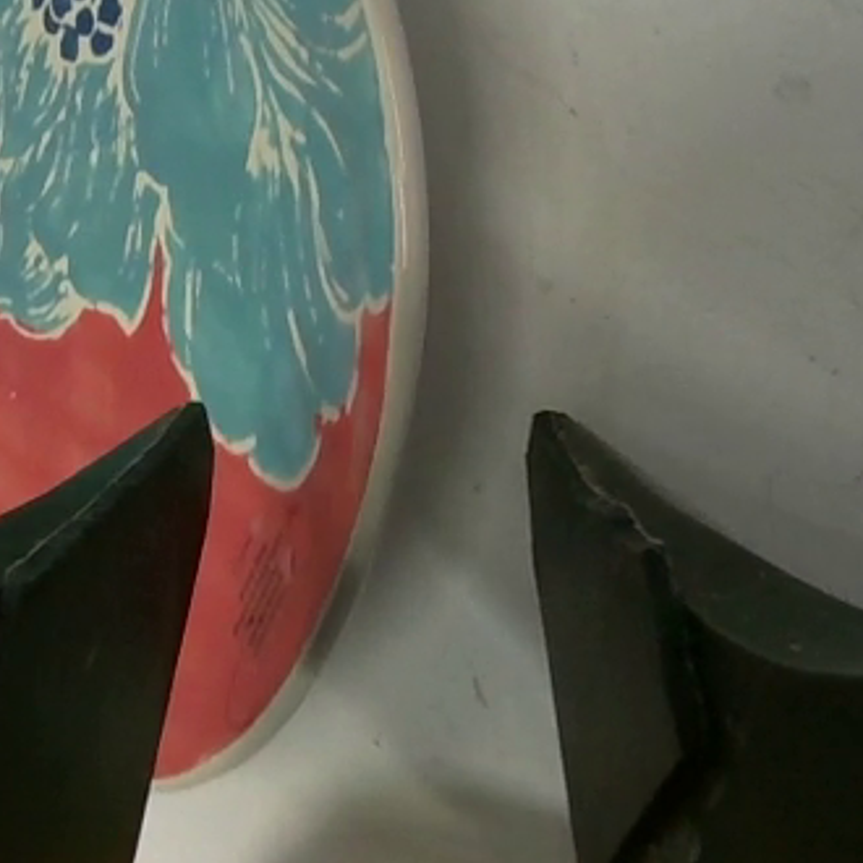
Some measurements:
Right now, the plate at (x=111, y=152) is 9 cm from the gripper tips.
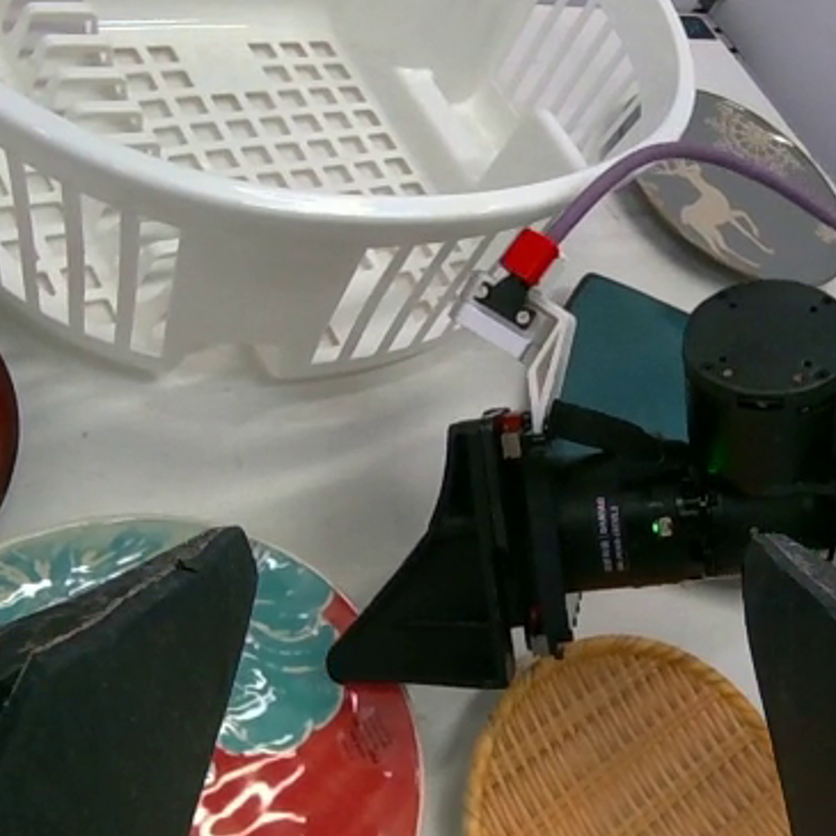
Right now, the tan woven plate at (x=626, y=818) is 31 cm from the gripper tips.
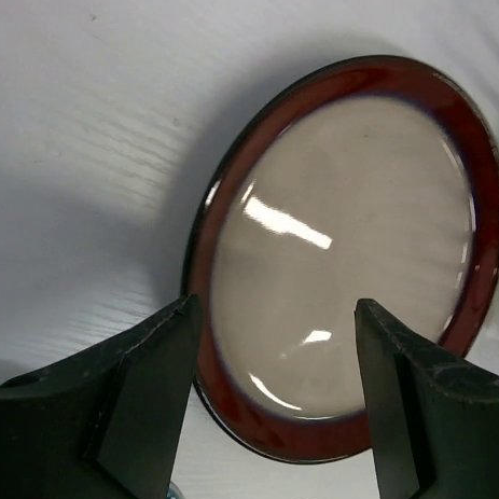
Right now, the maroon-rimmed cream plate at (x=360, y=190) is 9 cm from the gripper tips.
